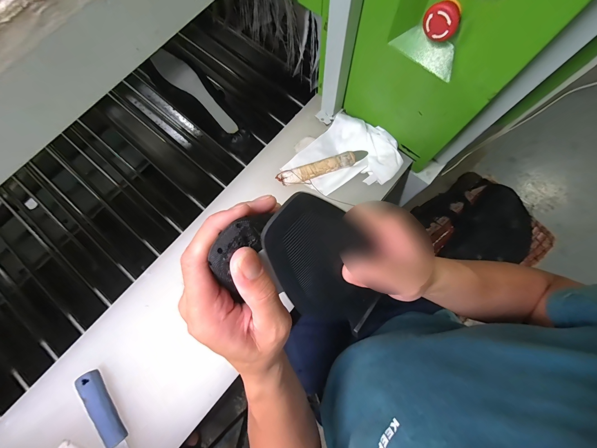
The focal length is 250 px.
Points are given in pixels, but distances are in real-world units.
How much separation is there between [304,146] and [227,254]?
0.37 m

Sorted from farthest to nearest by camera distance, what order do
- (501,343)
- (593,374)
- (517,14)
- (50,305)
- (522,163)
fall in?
(522,163), (50,305), (517,14), (501,343), (593,374)

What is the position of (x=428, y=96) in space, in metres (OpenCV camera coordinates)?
(0.185, -0.182, 0.362)

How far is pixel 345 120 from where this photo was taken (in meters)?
0.48

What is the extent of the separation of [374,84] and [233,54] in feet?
1.15

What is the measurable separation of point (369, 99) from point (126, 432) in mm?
671

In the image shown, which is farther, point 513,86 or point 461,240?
point 461,240

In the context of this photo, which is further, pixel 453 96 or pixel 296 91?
pixel 296 91

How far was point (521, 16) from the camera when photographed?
1.024ft

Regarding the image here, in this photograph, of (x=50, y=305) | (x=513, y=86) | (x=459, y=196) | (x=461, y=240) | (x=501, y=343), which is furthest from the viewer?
(x=459, y=196)

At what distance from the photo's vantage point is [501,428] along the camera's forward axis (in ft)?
0.60

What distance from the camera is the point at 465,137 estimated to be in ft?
1.53

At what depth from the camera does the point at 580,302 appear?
0.26 meters

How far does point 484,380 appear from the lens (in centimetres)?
22.3

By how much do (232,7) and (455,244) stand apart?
71.8cm

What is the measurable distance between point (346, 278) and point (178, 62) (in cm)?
56.3

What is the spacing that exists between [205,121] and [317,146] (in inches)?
9.93

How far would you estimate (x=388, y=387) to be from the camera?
0.27 metres

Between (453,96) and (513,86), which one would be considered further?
(513,86)

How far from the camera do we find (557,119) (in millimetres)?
1237

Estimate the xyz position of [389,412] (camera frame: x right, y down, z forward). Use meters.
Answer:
(0.088, 0.183, 0.249)

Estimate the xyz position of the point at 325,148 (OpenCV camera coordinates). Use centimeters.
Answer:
(5.0, -14.5, 48.4)

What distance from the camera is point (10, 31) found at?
178 millimetres
